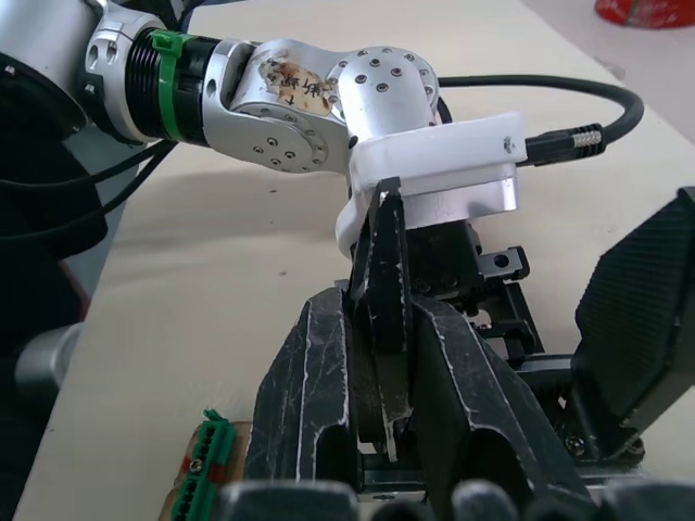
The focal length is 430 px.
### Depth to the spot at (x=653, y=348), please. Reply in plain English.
The distance from the camera to the spot at (x=653, y=348) is 75 millimetres.

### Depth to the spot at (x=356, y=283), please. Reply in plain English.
The distance from the camera to the spot at (x=356, y=283) is 86 millimetres.

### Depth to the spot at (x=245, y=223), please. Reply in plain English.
The distance from the camera to the spot at (x=245, y=223) is 254 millimetres.

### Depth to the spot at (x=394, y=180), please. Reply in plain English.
The distance from the camera to the spot at (x=394, y=180) is 89 millimetres.

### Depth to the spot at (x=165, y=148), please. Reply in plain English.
The distance from the camera to the spot at (x=165, y=148) is 250 millimetres.

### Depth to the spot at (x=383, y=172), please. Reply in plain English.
The distance from the camera to the spot at (x=383, y=172) is 116 millimetres.

